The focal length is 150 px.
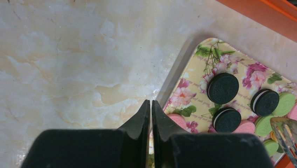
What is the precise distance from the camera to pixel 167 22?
0.177 m

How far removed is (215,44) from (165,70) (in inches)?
2.76

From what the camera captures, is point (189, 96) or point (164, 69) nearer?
point (164, 69)

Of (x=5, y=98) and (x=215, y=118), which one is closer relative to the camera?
(x=5, y=98)

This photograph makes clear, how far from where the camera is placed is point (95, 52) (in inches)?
6.73

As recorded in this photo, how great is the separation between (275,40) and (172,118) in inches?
7.50

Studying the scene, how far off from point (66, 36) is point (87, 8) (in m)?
0.037

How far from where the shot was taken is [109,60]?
178mm

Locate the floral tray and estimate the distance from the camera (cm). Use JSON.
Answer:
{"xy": [190, 82], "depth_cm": 21.0}

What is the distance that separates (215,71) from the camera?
8.37 inches

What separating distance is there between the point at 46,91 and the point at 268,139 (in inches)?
15.34

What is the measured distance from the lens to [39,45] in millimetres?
156

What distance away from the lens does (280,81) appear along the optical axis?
0.242 m

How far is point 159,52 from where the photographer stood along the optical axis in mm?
187

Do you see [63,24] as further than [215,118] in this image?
No

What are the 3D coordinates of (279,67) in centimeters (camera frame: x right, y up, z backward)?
(20.8, 2.6, -24.2)

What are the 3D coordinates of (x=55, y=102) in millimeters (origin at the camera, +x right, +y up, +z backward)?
(-115, -22, -181)

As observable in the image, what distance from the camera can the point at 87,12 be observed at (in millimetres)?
155
